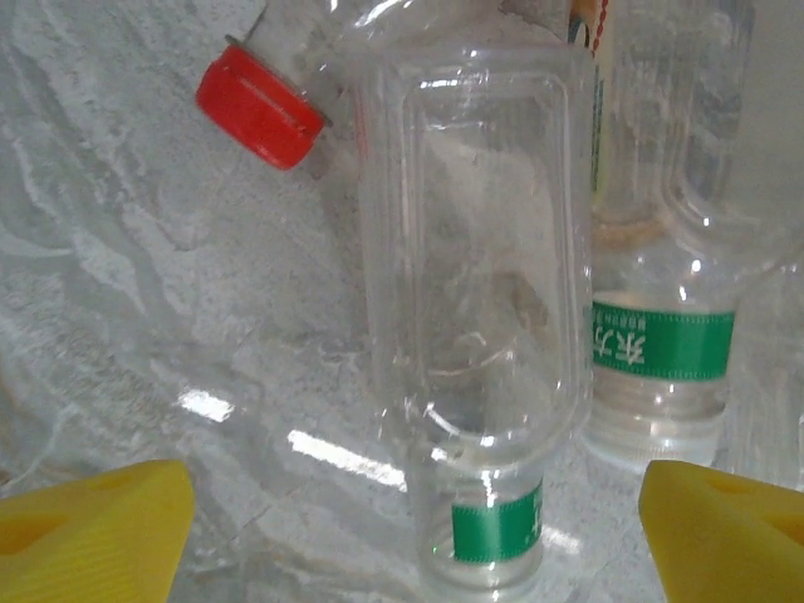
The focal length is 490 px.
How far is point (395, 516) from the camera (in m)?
0.185
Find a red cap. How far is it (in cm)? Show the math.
Location: (246, 99)
Edge pixels: (209, 69), (310, 150)
Span in pixels = sqrt((310 - 209)^2 + (150 - 69)^2) = 129 px
Real span: about 2.9 cm
Depth = focal length * real span / span in pixels = 490 * 2.9 / 129 = 11.0 cm
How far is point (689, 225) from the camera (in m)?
0.175
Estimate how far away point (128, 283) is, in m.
0.163
